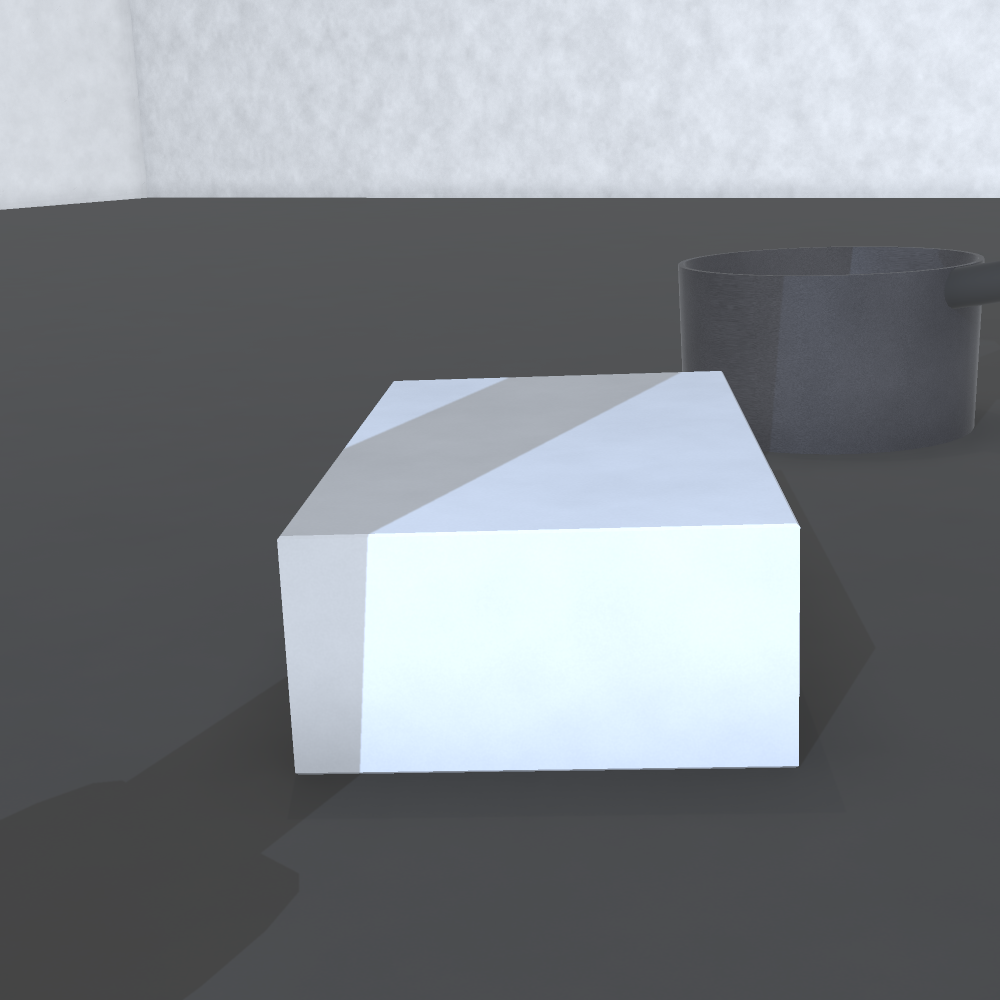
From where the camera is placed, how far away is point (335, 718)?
0.442m

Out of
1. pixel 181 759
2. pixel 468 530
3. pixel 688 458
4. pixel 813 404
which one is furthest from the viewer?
pixel 813 404

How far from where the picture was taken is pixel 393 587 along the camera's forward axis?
1.415 ft

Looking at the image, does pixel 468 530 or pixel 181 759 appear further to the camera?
pixel 181 759

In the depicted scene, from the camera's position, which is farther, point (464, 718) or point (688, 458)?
point (688, 458)

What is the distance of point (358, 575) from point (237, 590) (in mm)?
209

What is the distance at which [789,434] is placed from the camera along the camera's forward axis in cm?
83.0

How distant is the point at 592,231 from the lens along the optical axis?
96.04 inches

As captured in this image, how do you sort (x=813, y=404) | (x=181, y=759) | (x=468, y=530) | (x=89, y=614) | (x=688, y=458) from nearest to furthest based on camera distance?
1. (x=468, y=530)
2. (x=181, y=759)
3. (x=688, y=458)
4. (x=89, y=614)
5. (x=813, y=404)

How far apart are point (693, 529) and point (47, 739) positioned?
0.213m

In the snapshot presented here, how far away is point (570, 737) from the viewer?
43.9cm

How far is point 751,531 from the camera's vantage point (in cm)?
42.1

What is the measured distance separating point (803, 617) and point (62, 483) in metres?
0.441

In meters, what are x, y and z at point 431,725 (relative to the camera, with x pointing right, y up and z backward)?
(-0.019, -0.064, -0.441)

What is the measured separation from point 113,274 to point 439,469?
1645mm

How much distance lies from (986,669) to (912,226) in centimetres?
188.3

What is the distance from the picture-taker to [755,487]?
1.517 ft

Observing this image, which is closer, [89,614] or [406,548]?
[406,548]

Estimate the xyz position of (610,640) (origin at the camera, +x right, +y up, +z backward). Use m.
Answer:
(0.031, -0.039, -0.431)

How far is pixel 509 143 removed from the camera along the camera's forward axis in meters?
3.512

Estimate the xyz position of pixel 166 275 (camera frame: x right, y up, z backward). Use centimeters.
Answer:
(-43.1, 29.0, -200.1)

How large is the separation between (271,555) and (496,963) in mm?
357

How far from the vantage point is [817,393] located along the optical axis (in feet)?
2.687
